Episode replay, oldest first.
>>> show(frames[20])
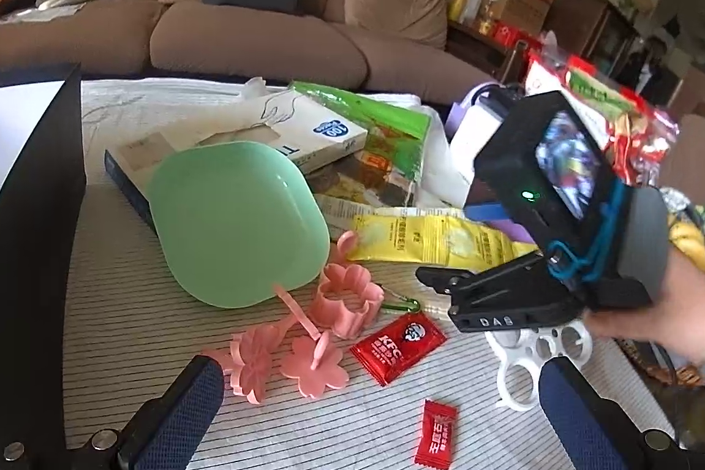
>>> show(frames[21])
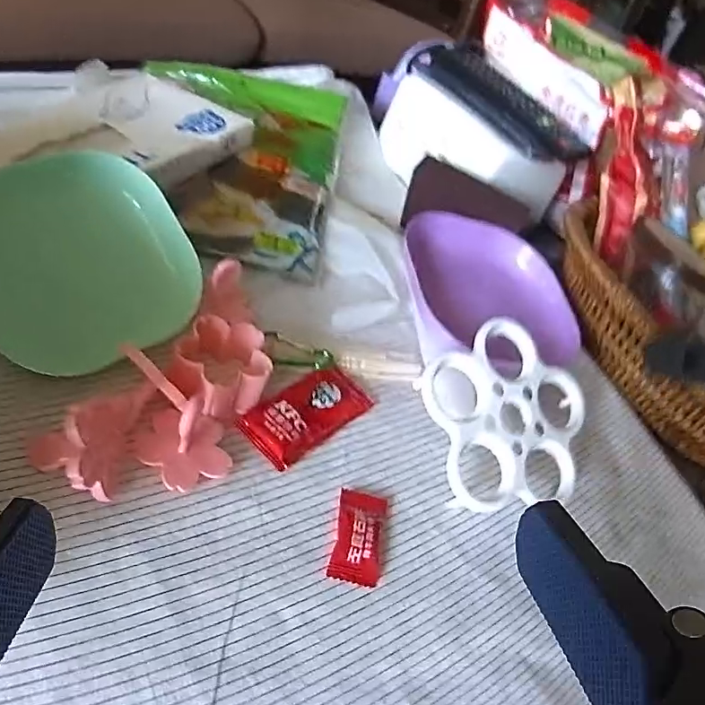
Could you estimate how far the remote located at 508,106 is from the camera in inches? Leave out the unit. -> 17.6
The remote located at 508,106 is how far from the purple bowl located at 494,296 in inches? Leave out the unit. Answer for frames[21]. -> 8.0
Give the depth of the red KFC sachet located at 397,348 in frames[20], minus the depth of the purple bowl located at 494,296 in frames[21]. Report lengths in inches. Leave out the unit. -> -4.4
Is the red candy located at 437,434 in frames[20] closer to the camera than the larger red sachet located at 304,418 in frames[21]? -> Yep
